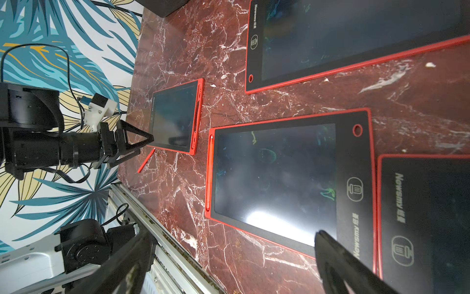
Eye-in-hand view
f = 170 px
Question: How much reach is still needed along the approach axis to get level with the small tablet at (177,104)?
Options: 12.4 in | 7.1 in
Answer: 12.4 in

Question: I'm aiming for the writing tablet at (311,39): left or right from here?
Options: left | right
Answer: right

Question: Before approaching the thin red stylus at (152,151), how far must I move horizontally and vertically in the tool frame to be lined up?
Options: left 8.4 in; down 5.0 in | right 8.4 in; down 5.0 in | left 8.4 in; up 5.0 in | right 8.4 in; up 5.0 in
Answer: left 8.4 in; down 5.0 in

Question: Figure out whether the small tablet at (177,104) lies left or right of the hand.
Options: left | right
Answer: left

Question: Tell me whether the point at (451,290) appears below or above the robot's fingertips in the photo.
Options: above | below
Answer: below

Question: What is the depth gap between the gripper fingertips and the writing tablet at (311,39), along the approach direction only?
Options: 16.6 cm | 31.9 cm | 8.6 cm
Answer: 16.6 cm

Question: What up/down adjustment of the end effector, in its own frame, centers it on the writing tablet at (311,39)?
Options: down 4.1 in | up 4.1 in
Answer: up 4.1 in

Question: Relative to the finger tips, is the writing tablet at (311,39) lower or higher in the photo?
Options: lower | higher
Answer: higher

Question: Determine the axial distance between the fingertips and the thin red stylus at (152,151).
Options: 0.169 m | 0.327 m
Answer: 0.327 m

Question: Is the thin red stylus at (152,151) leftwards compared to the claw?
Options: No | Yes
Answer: Yes

